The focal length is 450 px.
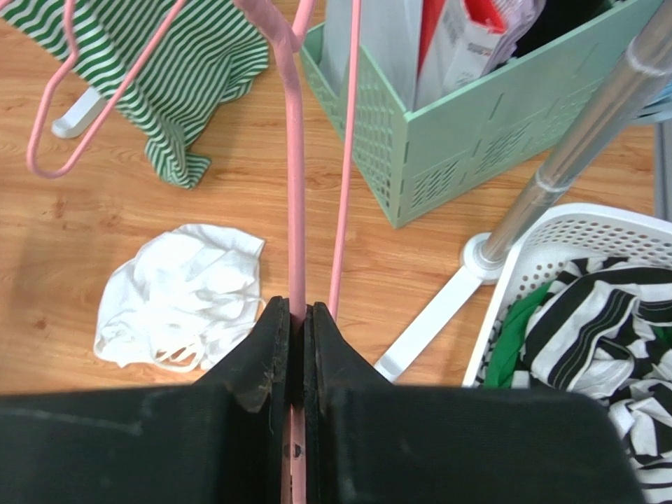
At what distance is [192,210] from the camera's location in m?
0.610

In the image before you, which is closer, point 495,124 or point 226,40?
point 495,124

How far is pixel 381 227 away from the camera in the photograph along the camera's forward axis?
58.1cm

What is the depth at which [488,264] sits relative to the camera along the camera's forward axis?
1.696ft

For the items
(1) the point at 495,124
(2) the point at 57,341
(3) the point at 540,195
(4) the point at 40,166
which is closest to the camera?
(3) the point at 540,195

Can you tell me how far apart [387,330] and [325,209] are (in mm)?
173

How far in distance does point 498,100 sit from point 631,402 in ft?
0.967

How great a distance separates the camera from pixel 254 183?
2.005 feet

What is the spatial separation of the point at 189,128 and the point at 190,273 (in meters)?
0.210

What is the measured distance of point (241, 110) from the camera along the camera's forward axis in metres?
0.639

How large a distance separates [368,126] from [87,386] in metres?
0.481

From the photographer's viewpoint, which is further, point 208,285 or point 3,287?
point 3,287

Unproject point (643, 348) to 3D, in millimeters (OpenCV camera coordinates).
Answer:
(293, 93, 451)

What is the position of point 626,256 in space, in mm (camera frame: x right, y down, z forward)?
(318, 5, 519)

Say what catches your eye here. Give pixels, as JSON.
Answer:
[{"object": "pink hanger", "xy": [293, 158]}]

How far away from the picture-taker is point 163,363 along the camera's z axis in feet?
1.850

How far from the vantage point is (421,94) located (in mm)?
377

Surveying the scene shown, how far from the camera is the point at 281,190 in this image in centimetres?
60.5
